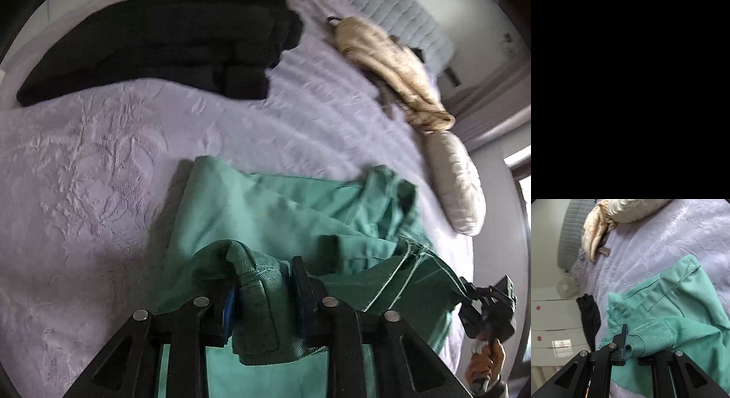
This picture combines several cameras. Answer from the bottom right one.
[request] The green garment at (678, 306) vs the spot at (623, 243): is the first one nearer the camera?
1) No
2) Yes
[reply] 2)
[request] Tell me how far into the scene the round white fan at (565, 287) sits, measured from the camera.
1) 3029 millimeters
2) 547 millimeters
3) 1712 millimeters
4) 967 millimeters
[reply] 3)
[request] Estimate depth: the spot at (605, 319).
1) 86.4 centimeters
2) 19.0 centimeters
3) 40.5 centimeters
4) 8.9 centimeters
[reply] 3)
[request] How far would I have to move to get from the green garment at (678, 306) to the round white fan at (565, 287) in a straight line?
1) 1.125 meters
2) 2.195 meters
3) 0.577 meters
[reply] 2)
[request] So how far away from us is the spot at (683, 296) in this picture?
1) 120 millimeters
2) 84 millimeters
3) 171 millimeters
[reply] 1)
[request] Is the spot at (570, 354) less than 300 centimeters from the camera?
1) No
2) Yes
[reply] 2)
